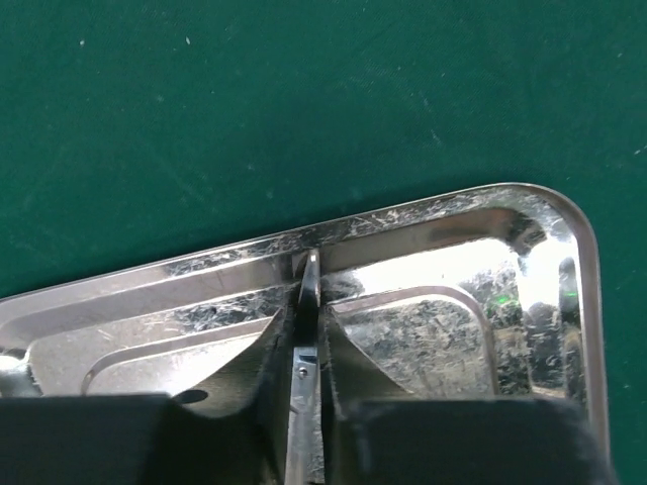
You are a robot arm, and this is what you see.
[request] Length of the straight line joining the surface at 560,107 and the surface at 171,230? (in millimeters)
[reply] 142
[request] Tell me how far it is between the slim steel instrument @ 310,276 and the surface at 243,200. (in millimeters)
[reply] 36
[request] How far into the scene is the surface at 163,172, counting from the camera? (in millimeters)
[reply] 137
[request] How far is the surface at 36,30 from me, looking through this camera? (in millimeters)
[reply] 124
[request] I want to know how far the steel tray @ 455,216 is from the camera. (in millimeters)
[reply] 141
